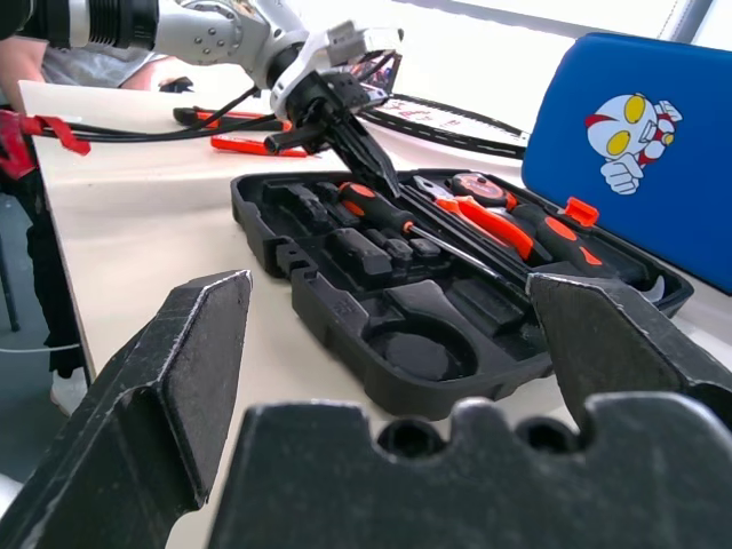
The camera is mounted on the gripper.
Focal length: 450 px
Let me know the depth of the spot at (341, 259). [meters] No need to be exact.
0.28 m
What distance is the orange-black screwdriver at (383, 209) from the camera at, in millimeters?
332 mm
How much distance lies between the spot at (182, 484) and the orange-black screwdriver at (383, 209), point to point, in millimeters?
280 mm
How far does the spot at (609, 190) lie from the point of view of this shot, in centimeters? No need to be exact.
44 cm
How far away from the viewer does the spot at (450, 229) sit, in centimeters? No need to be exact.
32 cm
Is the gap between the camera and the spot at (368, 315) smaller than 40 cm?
yes
